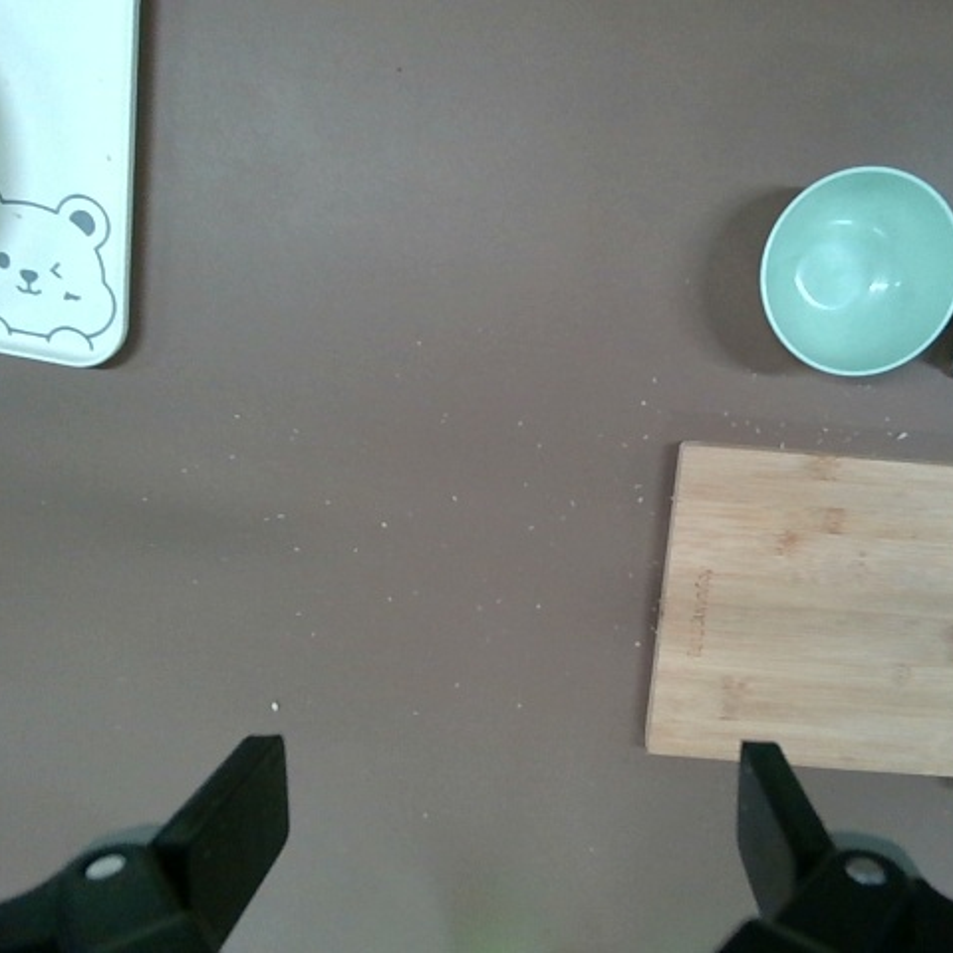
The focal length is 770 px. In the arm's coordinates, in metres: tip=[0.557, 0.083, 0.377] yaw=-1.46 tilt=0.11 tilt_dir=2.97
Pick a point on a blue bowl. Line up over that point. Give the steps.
Blue bowl: pixel (864, 267)
Where the gripper would land: (565, 447)
Gap right in the picture ~ 0.191 m
Gap up in the picture ~ 0.118 m
Picture right, in the arm's axes = (cos(yaw), sin(yaw)) = (cos(-1.46), sin(-1.46)) = (0.111, -0.994)
Picture up, in the arm's axes = (-sin(yaw), cos(yaw)) = (0.994, 0.111)
Move = gap right * picture right + gap up * picture up = 0.191 * (0.111, -0.994) + 0.118 * (0.994, 0.111) = (0.138, -0.177) m
Target = tip + move = (0.557, 0.083) + (0.138, -0.177) = (0.695, -0.094) m
Length of the move = sqrt(0.138**2 + (-0.177)**2) = 0.224 m
Already lined up (within 0.02 m)? 0.224 >= 0.02, so no
